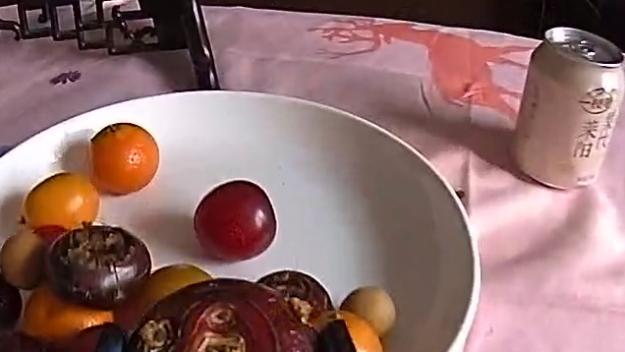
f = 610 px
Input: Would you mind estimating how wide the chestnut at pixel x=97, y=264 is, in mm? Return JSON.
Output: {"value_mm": 40}
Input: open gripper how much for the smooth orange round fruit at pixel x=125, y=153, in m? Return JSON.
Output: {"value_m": 0.037}
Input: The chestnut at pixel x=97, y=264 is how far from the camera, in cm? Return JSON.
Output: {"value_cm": 22.4}
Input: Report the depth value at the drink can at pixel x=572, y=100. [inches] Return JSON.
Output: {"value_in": 12.2}
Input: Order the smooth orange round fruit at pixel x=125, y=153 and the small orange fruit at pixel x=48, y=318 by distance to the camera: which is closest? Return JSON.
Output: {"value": "small orange fruit"}
